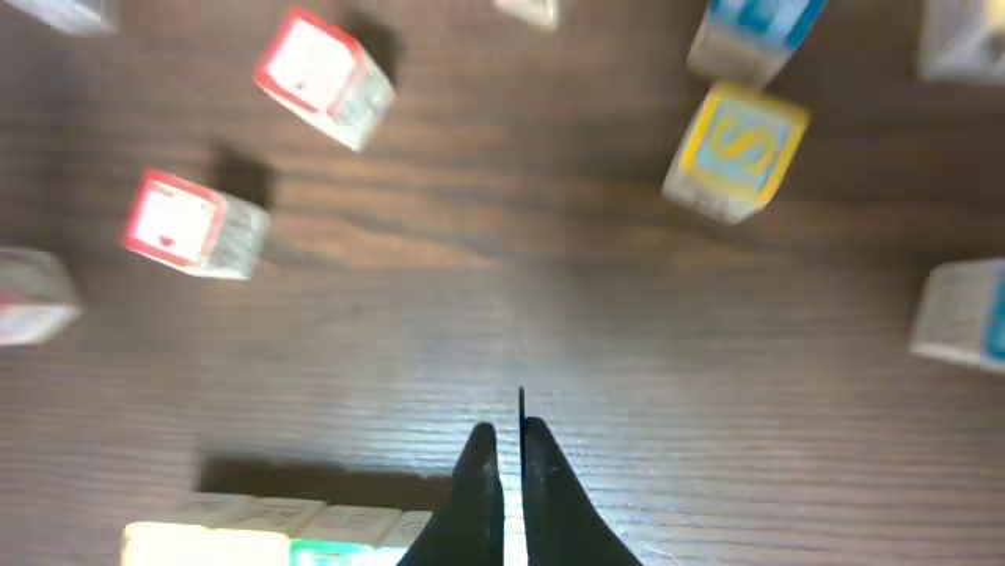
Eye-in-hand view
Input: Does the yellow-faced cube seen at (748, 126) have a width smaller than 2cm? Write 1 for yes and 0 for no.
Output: 0
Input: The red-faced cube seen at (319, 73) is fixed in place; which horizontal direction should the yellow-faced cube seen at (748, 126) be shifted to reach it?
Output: Left.
